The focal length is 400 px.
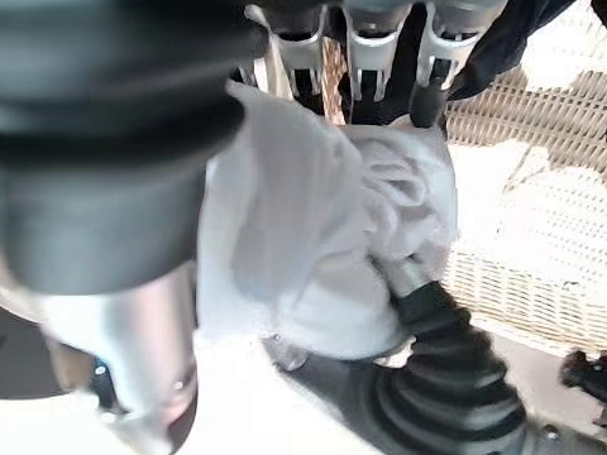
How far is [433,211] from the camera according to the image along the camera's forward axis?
155mm

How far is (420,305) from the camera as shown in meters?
0.151

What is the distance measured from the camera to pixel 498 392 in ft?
0.477

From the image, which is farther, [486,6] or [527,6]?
[527,6]

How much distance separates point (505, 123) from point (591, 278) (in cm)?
18.6

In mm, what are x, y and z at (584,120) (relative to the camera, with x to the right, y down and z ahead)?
(219, -83, 306)

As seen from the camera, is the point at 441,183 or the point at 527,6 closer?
the point at 441,183

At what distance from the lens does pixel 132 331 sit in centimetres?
7.4

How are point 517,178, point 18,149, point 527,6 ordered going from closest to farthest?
point 18,149
point 527,6
point 517,178

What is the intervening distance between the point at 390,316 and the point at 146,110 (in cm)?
12.2

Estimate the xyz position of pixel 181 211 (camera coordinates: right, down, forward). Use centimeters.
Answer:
(-1.9, -0.3, 6.4)

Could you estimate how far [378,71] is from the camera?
14.9cm

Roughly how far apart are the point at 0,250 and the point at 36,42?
33 mm

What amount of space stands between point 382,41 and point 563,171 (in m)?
0.284

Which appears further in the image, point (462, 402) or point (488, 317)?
point (488, 317)

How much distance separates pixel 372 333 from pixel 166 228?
103 millimetres

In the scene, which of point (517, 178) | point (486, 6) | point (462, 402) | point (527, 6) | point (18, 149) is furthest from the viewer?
point (517, 178)

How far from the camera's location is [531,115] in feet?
1.048

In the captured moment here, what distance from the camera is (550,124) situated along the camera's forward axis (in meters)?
0.318

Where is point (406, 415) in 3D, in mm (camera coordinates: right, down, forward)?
(39, 70, 149)

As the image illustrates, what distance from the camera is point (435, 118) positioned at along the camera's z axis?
0.164 m

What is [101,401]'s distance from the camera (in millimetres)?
85
